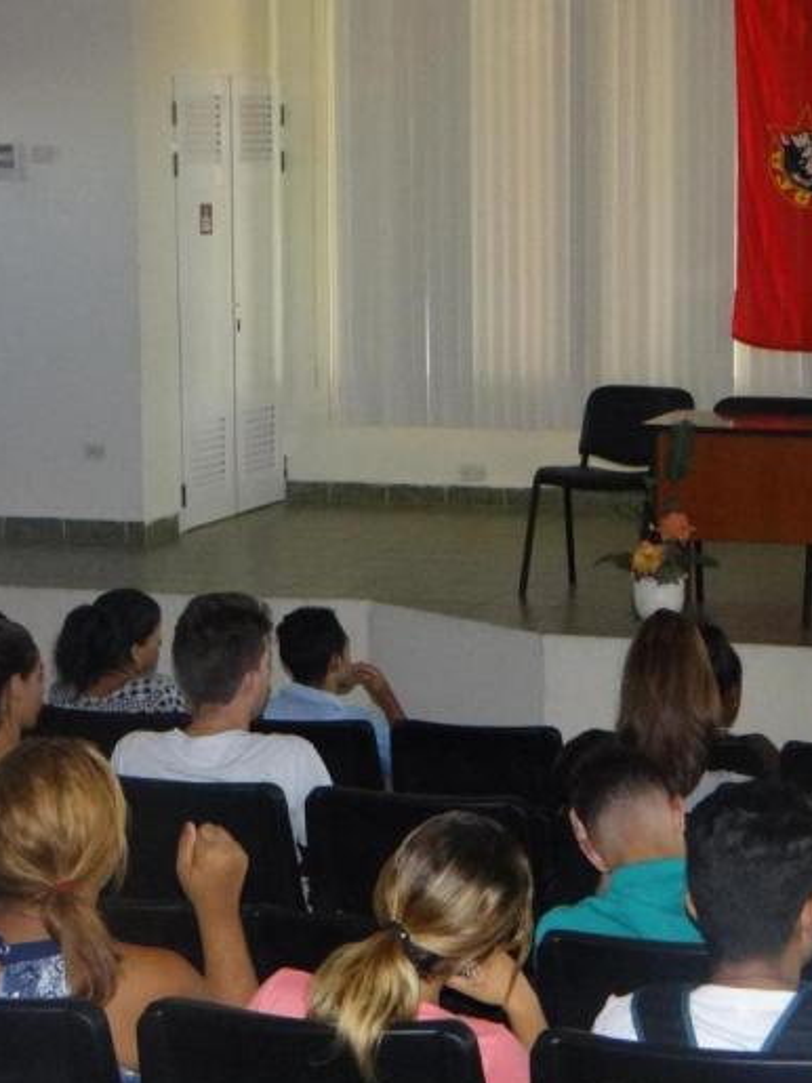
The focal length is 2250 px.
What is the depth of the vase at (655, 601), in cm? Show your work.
Edge pixels: (631, 597), (686, 597)
Real size ~ 20.1 cm
Size in pixels = 686 - 631 = 55 px
Distance = focal length * real size / size in pixels = 2250 * 20.1 / 55 = 822.3 cm
